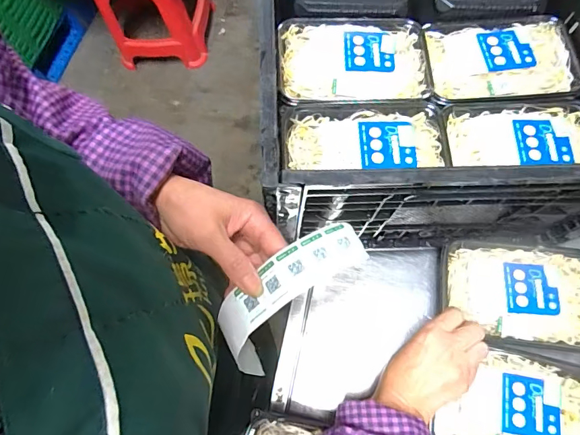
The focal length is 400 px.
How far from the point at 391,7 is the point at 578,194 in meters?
0.307

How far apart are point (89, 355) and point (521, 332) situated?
473 millimetres

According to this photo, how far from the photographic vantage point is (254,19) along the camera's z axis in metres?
1.644

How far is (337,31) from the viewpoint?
1.634ft

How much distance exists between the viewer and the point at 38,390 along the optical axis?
173 mm

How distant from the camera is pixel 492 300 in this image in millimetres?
487

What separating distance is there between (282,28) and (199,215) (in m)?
0.293

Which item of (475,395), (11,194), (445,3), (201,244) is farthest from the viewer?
(445,3)

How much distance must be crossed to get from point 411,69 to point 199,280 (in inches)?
13.75

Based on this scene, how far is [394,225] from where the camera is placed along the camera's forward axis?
0.477 metres

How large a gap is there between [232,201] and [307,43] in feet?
0.862

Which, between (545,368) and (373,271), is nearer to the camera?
(545,368)

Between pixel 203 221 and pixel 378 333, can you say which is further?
pixel 378 333

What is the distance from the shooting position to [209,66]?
1.617 metres

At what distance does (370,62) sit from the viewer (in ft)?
1.575

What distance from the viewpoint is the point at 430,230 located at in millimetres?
495

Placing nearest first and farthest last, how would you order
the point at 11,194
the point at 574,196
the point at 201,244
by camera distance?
1. the point at 11,194
2. the point at 201,244
3. the point at 574,196

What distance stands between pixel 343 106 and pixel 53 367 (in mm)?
380

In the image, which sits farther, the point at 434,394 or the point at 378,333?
the point at 378,333

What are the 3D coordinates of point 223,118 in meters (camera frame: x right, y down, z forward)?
(-0.259, -0.388, 1.590)

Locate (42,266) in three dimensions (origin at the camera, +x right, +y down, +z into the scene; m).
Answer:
(-0.119, 0.023, 0.195)

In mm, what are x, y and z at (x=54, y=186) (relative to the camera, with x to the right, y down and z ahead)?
(-135, -17, 231)

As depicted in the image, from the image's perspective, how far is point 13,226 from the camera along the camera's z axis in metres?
0.194
